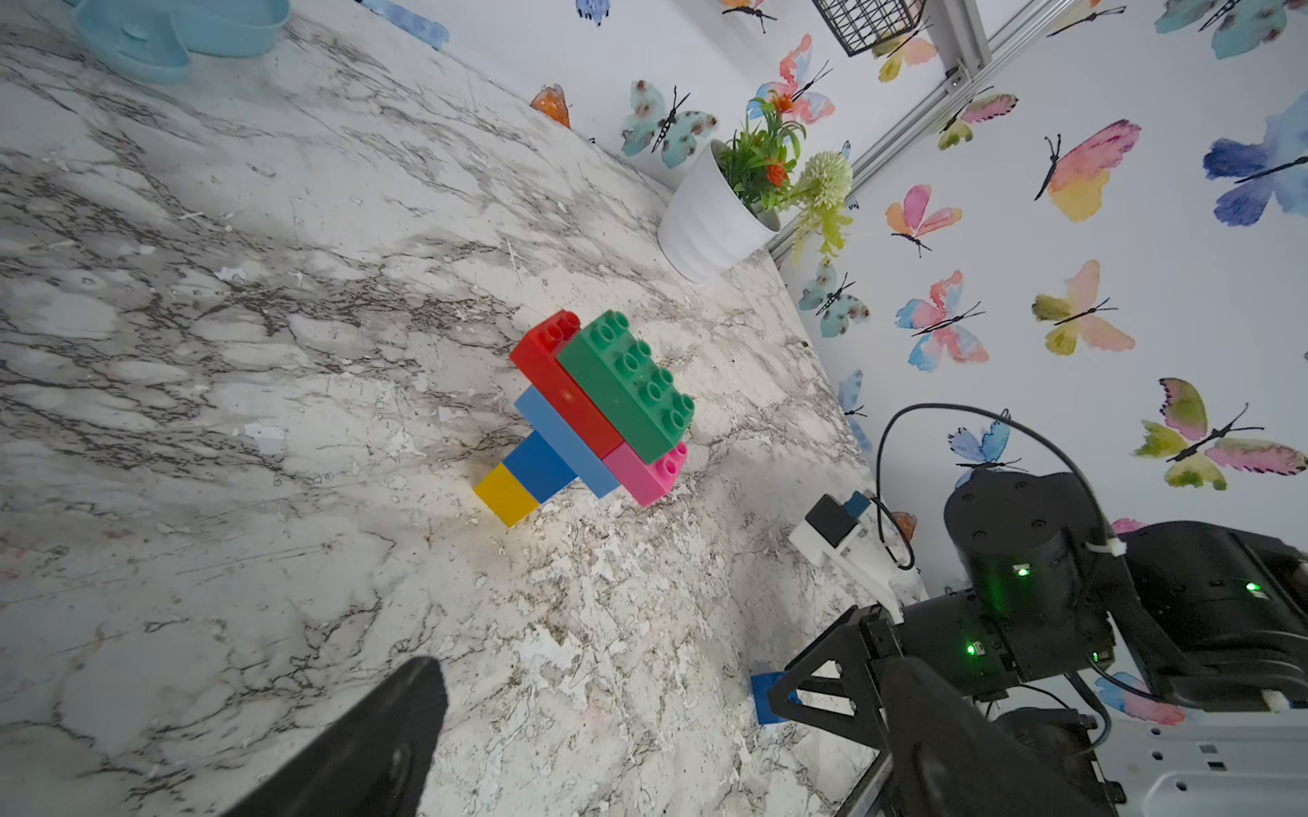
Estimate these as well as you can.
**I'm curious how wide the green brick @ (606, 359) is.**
0.033 metres.

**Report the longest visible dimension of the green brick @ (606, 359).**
0.063 metres.

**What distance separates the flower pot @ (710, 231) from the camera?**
0.537 metres.

